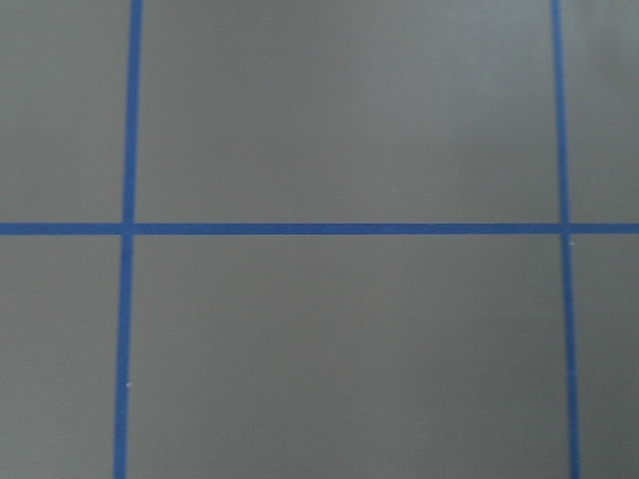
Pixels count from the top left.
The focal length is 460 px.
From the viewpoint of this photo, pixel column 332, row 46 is 42.7 centimetres away.
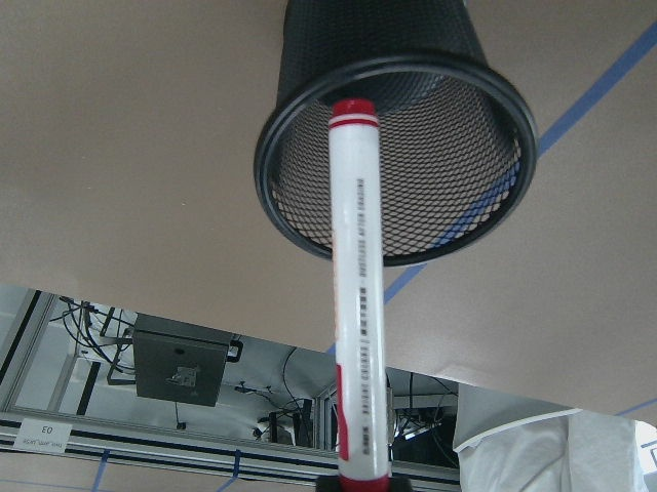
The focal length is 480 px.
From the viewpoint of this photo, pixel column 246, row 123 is 27.3 centimetres away.
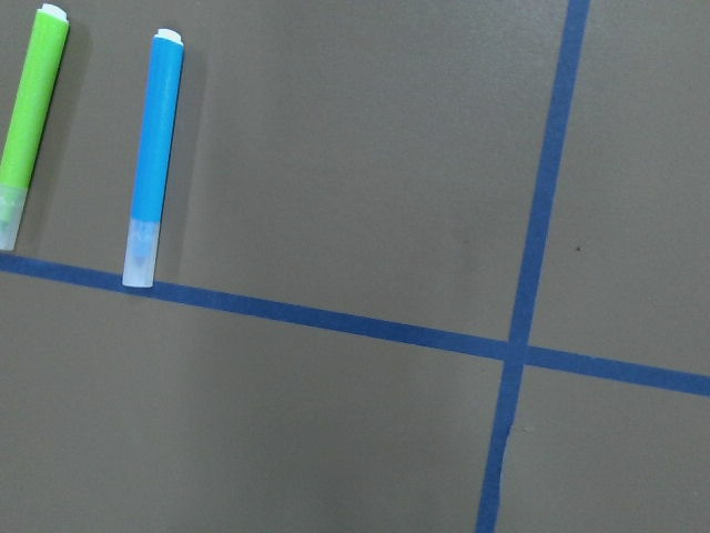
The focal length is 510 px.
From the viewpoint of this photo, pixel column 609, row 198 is 25.4 centimetres away.
